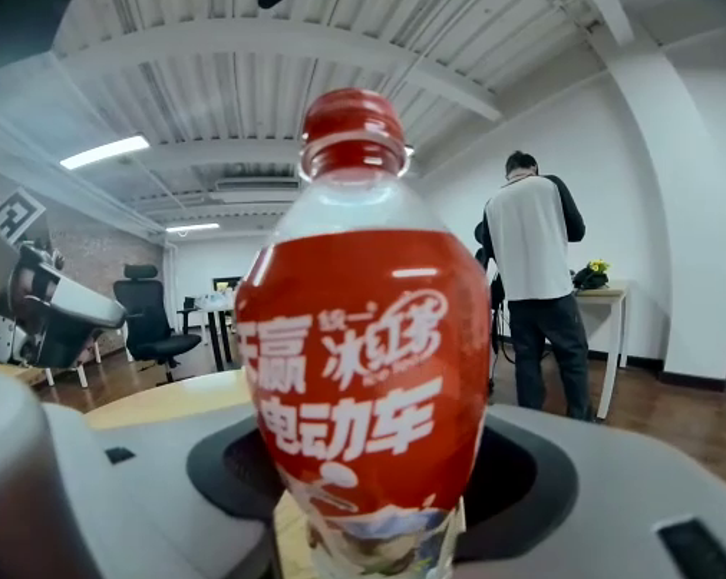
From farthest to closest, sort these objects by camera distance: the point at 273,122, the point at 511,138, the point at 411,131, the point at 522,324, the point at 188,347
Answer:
the point at 411,131 > the point at 273,122 > the point at 511,138 > the point at 188,347 > the point at 522,324

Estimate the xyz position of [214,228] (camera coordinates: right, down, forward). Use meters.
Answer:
(-3.189, -1.305, 4.111)

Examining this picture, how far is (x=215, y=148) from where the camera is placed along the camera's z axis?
6.980 feet

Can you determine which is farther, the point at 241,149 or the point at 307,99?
the point at 241,149

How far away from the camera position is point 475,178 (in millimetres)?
2188

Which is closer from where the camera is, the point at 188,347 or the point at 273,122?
the point at 188,347

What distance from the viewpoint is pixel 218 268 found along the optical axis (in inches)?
173.04

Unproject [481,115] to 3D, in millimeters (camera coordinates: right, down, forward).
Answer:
(1320, -2016, 1884)

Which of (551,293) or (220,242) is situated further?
(220,242)

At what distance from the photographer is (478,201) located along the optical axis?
221.9 centimetres

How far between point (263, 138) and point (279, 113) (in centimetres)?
48.7

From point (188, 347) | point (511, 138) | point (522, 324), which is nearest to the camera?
point (522, 324)

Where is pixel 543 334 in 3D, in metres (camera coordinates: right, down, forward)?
(0.856, 0.215, 0.830)

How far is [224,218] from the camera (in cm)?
415.1

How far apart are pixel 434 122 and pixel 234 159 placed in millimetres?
2499

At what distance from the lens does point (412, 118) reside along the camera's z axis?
7.146 feet

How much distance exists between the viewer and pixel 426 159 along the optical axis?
2864mm

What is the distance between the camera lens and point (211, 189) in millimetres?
3256

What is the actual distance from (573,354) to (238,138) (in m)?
3.64

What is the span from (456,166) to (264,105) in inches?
92.19

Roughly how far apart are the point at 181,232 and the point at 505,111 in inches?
220.46

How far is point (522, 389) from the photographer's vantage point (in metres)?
0.90

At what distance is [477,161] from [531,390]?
242.8cm
